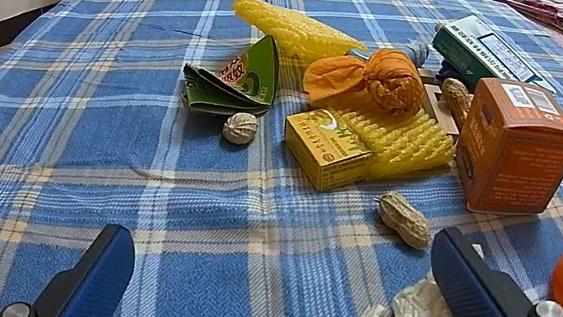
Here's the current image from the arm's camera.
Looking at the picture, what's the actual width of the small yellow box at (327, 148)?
2.9 cm
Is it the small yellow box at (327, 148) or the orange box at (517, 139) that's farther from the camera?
the small yellow box
